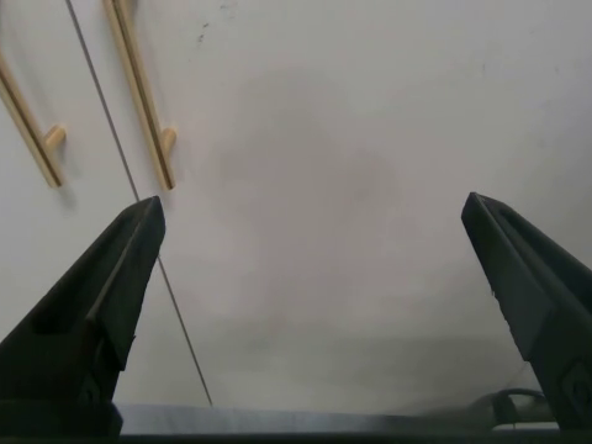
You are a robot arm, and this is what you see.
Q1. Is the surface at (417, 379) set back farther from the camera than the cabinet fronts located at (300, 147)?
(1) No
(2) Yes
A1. 2

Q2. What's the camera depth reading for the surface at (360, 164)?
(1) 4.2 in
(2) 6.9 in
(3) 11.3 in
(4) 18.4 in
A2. 3

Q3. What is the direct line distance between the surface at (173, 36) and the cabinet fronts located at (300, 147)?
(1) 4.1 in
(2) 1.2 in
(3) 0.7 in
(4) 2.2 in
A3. 1

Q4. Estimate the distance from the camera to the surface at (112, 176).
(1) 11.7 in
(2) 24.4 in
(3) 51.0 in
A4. 1

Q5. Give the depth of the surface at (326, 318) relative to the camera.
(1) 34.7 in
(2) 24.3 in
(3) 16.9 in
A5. 3

